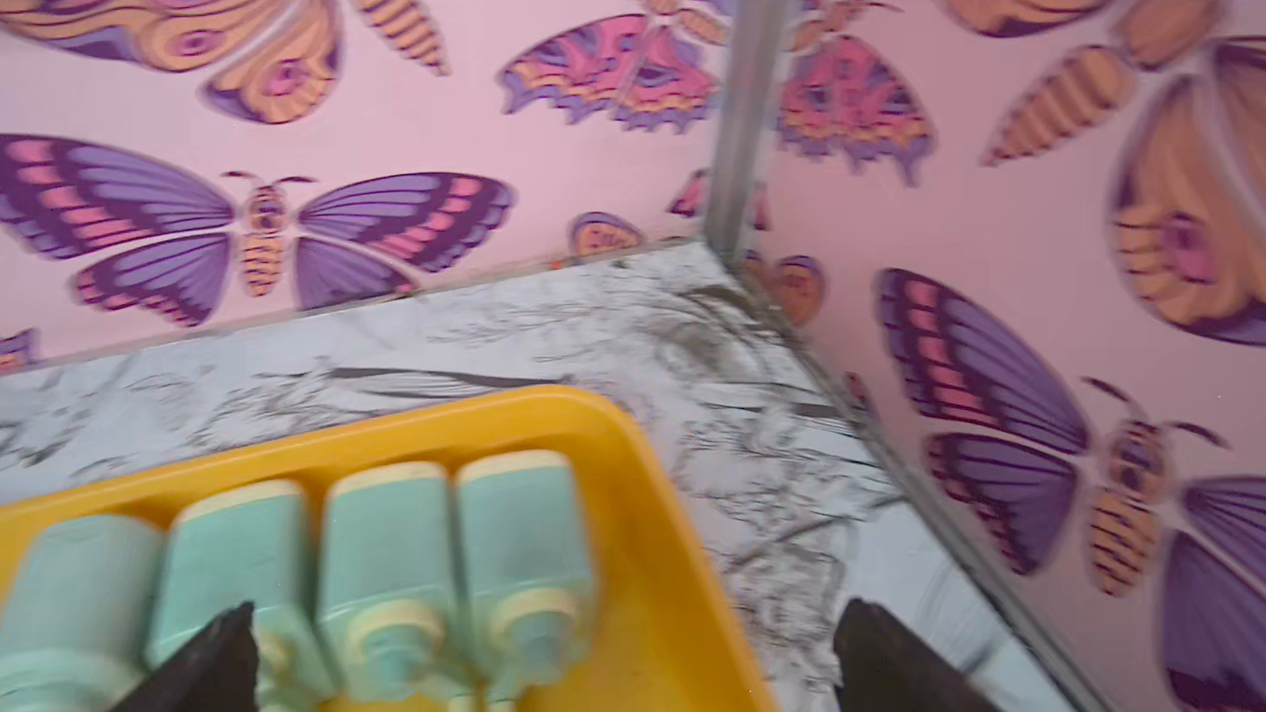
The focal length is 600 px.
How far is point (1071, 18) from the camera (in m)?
0.275
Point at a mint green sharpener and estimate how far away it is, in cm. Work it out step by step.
Pixel: (517, 495)
Endpoints: (469, 613), (596, 599)
Apparent span = sqrt((596 - 469)^2 + (613 - 599)^2) = 128 px
Actual span: about 5.2 cm
Depth = focal length * actual span / apparent span = 600 * 5.2 / 128 = 24.4 cm
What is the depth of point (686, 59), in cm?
49.4
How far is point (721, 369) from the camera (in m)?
0.432
